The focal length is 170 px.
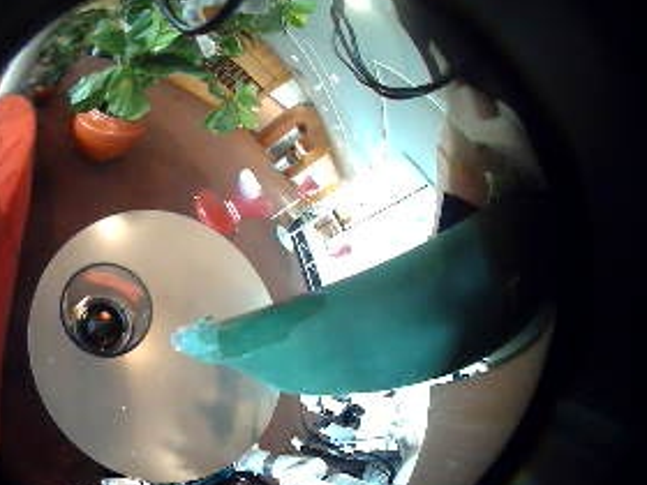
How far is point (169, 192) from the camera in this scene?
4.074 ft

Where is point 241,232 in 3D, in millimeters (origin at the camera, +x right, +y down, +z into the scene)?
(-1081, -168, 2175)

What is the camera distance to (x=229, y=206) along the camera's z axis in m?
1.439

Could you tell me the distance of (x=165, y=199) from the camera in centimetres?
115.0

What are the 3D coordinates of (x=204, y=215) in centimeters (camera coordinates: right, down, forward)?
(-87.6, -23.9, 111.0)

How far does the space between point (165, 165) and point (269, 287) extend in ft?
6.636

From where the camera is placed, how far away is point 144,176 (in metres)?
1.000

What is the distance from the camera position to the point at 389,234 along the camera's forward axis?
4.266 meters

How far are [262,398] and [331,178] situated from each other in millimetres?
6096

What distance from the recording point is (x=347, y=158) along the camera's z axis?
5.483 meters

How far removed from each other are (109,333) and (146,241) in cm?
31.7

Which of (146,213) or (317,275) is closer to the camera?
(146,213)

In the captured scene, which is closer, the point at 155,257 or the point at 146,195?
the point at 155,257

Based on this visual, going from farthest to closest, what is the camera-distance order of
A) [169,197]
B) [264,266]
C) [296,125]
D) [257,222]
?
1. [296,125]
2. [257,222]
3. [264,266]
4. [169,197]

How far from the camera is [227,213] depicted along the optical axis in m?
1.376

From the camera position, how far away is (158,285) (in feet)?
1.011

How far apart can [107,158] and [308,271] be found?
3.536 meters

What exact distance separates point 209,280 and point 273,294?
5.889 ft

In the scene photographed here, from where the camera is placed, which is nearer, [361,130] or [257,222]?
[257,222]

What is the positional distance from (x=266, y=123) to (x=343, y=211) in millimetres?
4131

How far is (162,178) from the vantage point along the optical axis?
48.12 inches

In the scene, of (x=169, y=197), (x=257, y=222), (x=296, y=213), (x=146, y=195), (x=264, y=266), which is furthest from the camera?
(x=296, y=213)

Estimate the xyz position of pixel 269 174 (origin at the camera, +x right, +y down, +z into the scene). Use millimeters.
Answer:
(-1480, -2095, 4961)
